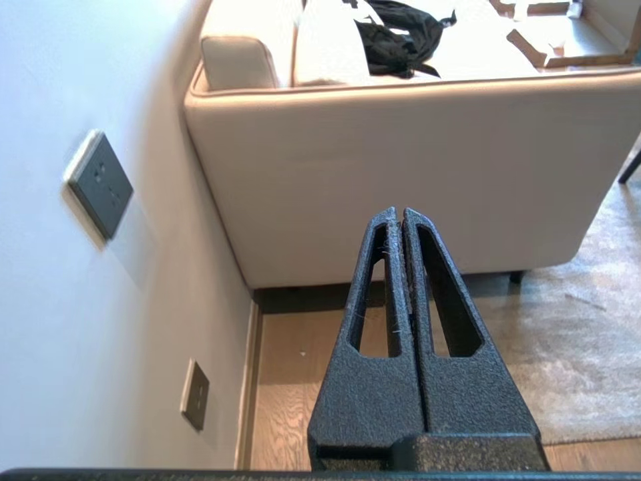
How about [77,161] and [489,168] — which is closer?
[77,161]

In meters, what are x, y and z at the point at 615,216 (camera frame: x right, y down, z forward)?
(0.985, -0.079, 1.361)

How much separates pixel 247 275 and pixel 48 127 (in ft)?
2.27

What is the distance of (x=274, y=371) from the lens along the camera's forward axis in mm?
1130

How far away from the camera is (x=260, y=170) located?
0.84m

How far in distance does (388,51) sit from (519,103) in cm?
60.9

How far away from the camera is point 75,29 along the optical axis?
466mm

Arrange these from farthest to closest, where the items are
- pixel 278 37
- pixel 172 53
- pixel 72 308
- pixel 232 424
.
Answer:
pixel 232 424
pixel 278 37
pixel 172 53
pixel 72 308

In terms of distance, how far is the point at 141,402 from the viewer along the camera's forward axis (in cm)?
54.6

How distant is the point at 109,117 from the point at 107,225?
0.425ft

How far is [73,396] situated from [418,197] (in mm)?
680

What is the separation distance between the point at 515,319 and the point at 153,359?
93.8 centimetres

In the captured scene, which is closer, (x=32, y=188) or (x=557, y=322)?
(x=32, y=188)

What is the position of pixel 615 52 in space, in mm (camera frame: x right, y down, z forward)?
(1476, -944, 2048)

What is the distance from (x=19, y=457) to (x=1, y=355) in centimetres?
8.0

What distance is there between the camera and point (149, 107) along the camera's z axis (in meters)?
0.63

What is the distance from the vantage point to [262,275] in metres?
1.07

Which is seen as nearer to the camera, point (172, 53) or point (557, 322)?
point (172, 53)

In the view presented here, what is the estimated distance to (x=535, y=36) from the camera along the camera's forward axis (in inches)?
86.25

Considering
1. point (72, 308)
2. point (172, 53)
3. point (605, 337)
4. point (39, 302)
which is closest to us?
point (39, 302)

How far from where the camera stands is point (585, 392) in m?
0.99

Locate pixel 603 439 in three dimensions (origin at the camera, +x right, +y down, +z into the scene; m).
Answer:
(0.648, 0.457, 0.924)

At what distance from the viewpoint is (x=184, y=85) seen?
77.6 cm
